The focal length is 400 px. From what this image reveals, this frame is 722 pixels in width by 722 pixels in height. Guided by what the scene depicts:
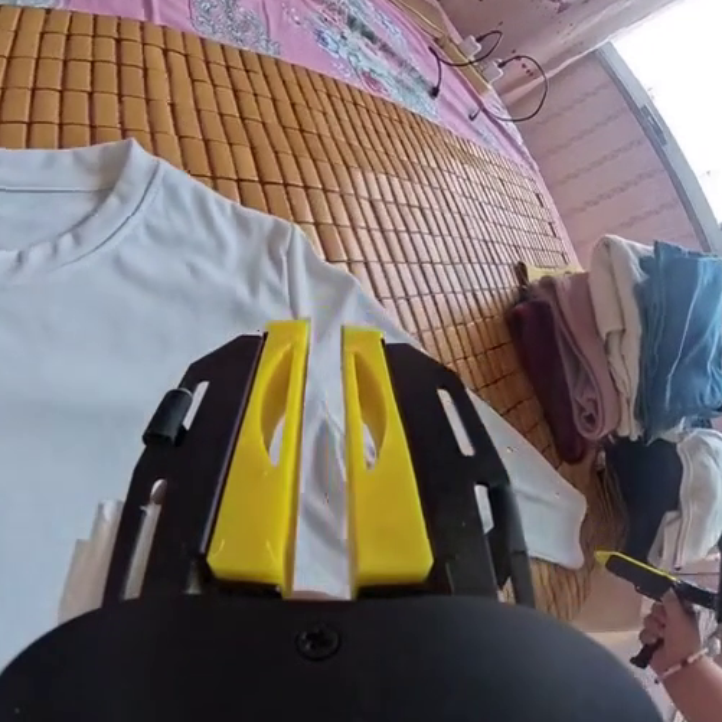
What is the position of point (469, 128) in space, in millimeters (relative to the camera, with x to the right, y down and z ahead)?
(315, -645, 1003)

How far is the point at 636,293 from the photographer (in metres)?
0.647

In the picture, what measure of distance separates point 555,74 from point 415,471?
2.568 meters

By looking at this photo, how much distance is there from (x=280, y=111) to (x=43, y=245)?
1.291ft

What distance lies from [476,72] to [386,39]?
0.490m

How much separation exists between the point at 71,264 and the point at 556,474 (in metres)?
0.758

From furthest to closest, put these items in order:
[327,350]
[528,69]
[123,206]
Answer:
[528,69] → [327,350] → [123,206]

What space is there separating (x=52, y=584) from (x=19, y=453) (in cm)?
9.5

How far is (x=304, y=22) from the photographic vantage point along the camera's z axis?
636 millimetres

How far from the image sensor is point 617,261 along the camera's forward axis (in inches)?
26.49

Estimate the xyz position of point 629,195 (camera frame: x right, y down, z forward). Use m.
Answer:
(1.386, -0.805, 1.700)

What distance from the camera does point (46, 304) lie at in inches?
9.76

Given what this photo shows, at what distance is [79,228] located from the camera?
0.273 meters

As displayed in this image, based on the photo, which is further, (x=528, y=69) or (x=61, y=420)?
(x=528, y=69)

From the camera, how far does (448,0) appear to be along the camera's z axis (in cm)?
168.2

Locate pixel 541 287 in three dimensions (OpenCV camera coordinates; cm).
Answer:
(35.8, -13.9, 74.9)

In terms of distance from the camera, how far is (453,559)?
6.6cm

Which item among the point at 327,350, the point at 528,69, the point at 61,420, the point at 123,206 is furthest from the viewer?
the point at 528,69

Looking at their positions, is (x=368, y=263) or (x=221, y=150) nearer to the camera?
(x=221, y=150)

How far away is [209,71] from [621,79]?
2.302m

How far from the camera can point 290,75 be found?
541 mm

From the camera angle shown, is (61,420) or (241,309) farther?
(241,309)

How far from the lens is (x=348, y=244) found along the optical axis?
0.516 meters
